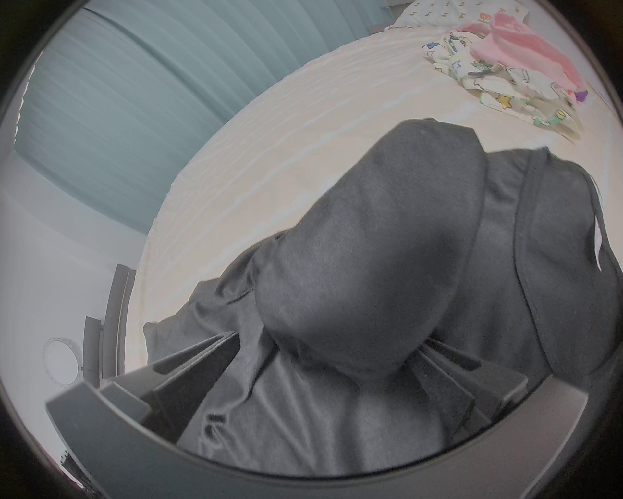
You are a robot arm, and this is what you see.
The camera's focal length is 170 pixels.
Which of these two is further from the camera: point (238, 199), point (311, 97)? point (311, 97)
What's the distance between point (201, 246) and point (238, 199)? In cm, please. 9.5 cm
Can you tell how far point (236, 375) is from the camera? In cm, please. 10.7 cm
How far away from the viewer does point (201, 246) sit? In cm, please. 23.1 cm
Where along the depth axis is point (193, 125), counting from the camera? In cm, please. 90.2 cm
Tell me if point (245, 353) is beyond 6 cm from the camera. Write 1 for yes and 0 for no. 1
